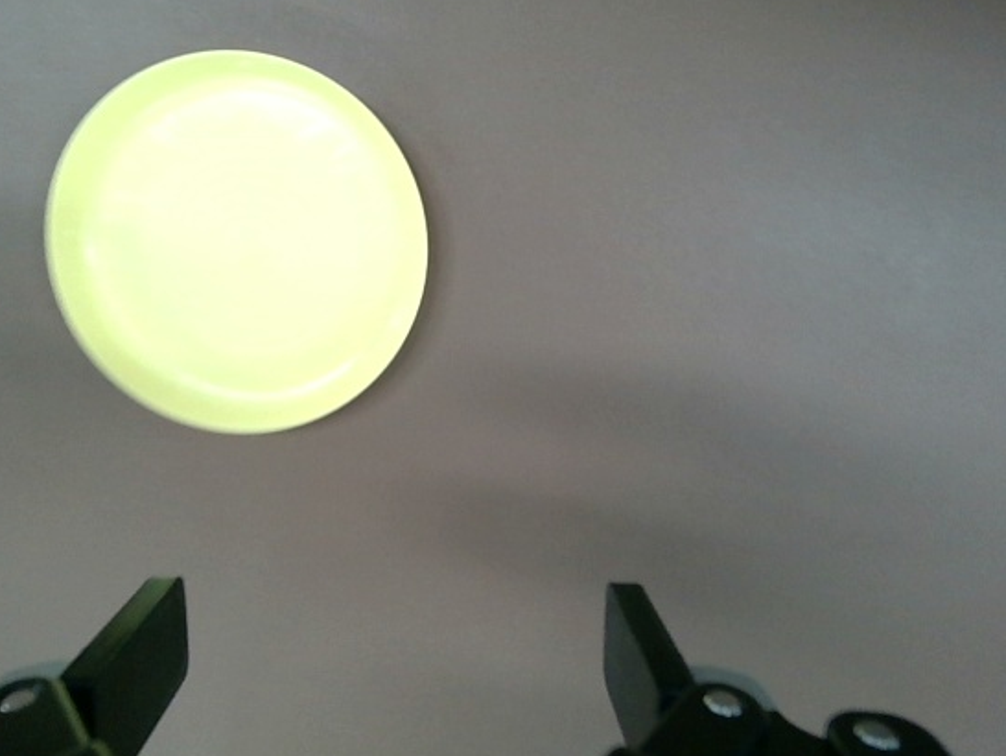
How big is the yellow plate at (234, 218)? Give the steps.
True span ≈ 18.6 cm
Edges: (46, 242), (426, 242)
Apparent span = 426 − 46 = 380 px
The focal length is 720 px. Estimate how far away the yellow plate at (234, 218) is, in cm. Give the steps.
Distance = focal length × true span / apparent span = 720 × 18.6 / 380 = 35.2 cm
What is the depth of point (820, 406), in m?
0.38
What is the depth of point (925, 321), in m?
0.38
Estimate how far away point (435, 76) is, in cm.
35.2
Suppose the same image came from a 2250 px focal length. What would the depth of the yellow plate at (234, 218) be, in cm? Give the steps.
Distance = focal length × true span / apparent span = 2250 × 18.6 / 380 = 110.1 cm
